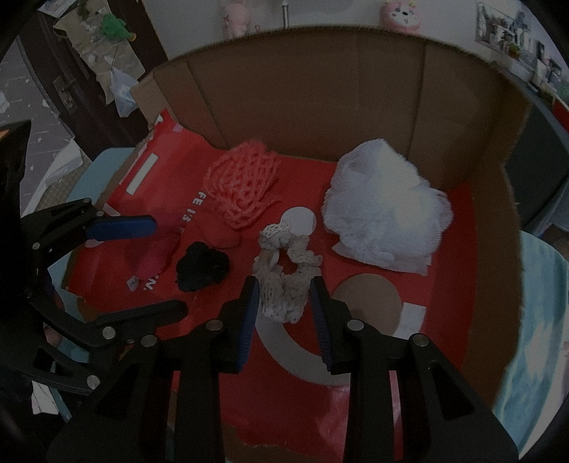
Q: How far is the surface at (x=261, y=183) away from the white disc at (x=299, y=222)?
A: 1.8 in
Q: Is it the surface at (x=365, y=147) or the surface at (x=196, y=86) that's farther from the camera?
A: the surface at (x=196, y=86)
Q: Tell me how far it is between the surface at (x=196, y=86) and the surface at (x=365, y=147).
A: 7.3 in
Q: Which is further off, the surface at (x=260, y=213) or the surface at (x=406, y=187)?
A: the surface at (x=260, y=213)
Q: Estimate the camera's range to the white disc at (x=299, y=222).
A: 7.5 in
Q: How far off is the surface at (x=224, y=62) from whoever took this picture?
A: 6.0 in
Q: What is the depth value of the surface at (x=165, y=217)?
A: 8.6 in
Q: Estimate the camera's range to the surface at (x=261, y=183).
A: 7.0 in
